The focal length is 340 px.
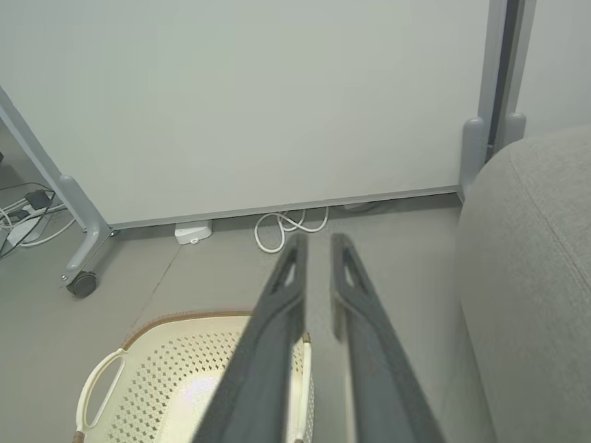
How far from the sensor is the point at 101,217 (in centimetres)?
93.5

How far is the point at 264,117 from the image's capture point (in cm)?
69.7

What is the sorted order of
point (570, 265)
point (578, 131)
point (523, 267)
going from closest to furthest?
point (570, 265), point (523, 267), point (578, 131)

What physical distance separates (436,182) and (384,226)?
0.159 m

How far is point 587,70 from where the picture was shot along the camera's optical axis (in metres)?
0.558

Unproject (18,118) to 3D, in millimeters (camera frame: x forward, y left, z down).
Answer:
(766, 613, -228)

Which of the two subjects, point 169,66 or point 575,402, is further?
point 169,66

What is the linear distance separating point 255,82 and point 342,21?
0.193 m

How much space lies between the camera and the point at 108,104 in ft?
2.355

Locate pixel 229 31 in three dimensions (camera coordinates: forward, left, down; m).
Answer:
(0.599, 0.116, -0.334)

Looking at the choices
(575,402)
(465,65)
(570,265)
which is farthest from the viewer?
(465,65)

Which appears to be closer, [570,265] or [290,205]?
[570,265]

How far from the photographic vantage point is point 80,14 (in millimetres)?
609

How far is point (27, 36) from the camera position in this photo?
64.3 centimetres

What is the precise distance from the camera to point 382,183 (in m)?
0.768

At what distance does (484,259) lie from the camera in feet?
1.187

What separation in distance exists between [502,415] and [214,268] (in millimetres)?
666

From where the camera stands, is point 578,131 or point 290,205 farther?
point 290,205

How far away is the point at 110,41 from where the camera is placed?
0.633 metres

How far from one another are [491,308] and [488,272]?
3.8 centimetres

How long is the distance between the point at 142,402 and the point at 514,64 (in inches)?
33.41

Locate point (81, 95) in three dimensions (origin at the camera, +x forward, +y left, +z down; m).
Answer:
(0.711, 0.439, -0.258)

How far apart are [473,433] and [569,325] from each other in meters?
0.324
